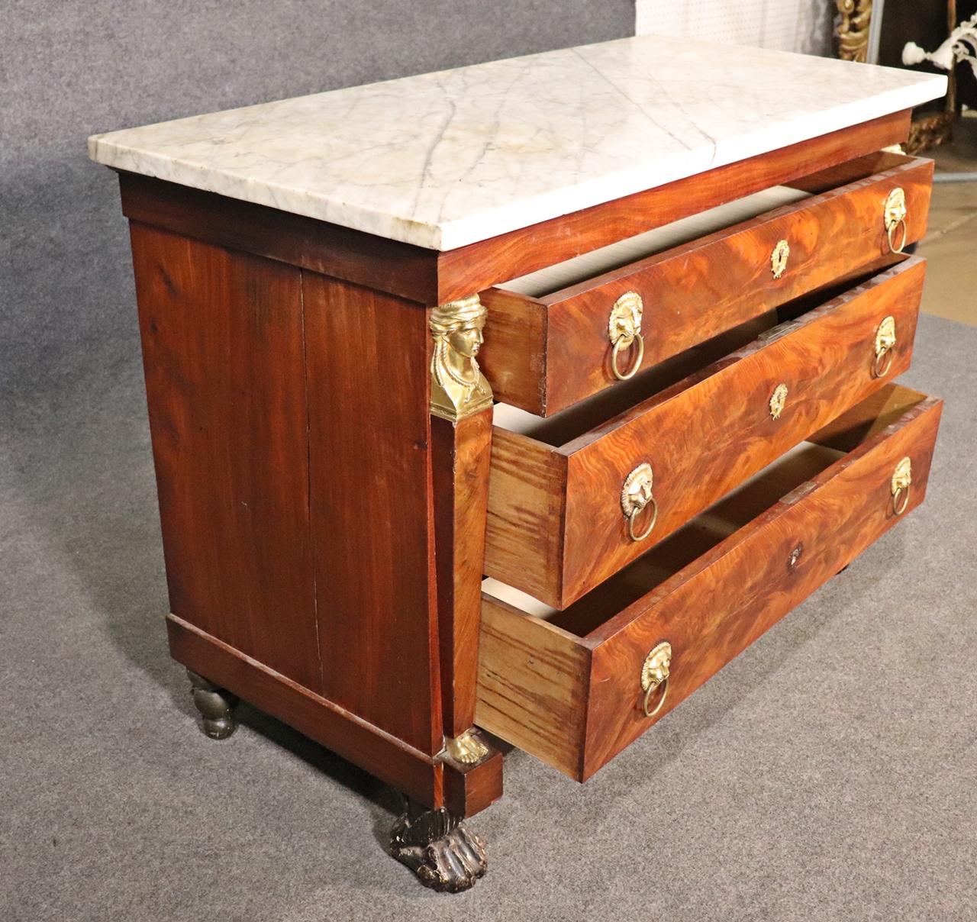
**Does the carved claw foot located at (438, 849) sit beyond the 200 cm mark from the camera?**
Yep.

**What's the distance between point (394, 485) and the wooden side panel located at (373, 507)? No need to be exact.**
6 cm.

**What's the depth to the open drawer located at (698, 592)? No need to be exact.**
266 cm.

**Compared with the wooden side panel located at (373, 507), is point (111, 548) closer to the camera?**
Nope.

